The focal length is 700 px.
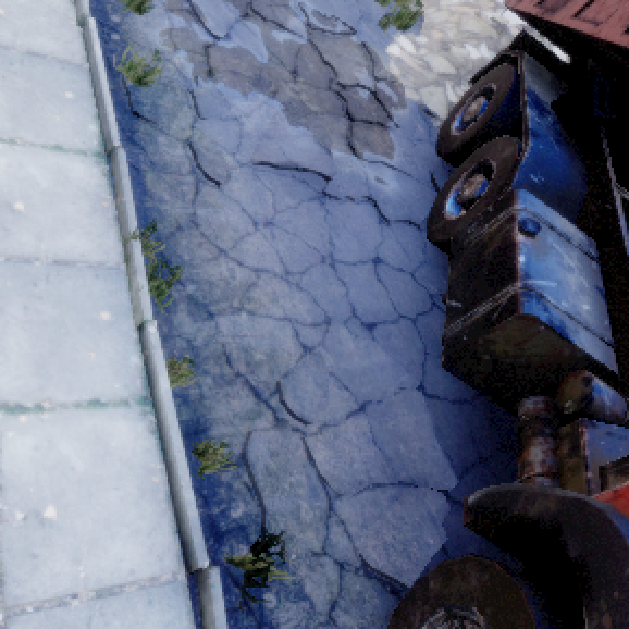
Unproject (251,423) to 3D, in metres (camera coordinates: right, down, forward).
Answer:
(-0.45, 0.70, 4.80)

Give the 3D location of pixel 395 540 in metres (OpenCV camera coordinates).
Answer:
(0.51, 1.47, 5.01)

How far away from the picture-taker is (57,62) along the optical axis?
534cm

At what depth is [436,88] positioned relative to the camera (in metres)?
8.96

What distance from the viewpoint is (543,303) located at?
477 cm

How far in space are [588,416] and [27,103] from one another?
14.7 ft

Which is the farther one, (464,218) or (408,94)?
(408,94)

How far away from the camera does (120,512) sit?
3969mm

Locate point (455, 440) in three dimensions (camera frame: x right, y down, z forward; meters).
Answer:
(1.10, 0.97, 5.95)

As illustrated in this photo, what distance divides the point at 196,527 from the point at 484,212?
11.0 feet

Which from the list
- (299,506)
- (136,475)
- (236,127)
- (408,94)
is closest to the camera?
(136,475)

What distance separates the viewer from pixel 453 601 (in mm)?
4132

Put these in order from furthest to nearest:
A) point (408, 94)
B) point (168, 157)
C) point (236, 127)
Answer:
point (408, 94), point (236, 127), point (168, 157)

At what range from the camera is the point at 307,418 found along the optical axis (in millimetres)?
5061

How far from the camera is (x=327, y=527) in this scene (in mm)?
4778

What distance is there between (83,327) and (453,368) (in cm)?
260

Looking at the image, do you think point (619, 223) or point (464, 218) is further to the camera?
point (464, 218)

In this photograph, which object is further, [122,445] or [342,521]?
[342,521]

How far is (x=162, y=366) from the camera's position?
14.4 ft

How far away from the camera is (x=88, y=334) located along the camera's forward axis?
171 inches

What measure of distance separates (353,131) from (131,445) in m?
4.51

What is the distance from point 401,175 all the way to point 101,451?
471cm

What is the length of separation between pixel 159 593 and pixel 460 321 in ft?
8.74
